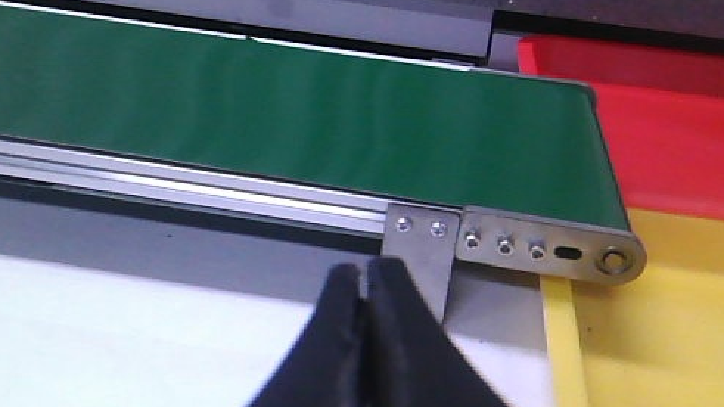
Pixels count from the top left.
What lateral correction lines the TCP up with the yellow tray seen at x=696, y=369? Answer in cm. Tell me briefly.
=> Close to 15.2 cm to the right.
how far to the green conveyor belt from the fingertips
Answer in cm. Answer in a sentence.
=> I estimate 28.3 cm.
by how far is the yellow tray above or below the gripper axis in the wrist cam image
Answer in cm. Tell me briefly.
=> 15.7 cm down in the tool frame.
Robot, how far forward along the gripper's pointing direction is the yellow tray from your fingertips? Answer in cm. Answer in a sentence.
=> The yellow tray is 18.1 cm ahead.
